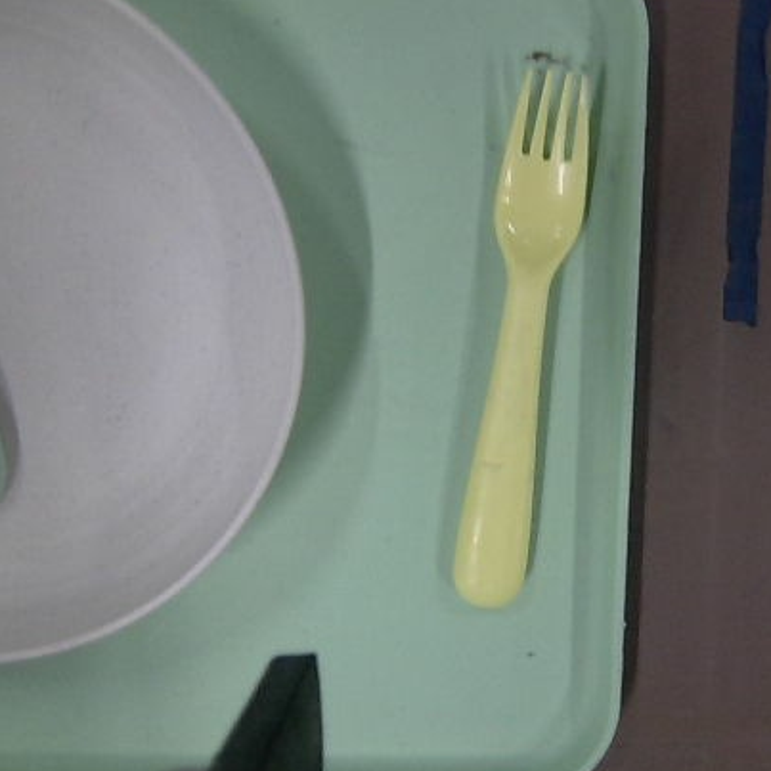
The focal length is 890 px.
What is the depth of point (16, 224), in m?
0.25
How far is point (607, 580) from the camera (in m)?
0.27
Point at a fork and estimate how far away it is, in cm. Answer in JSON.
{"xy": [544, 173], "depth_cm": 25.1}
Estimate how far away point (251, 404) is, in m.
0.26
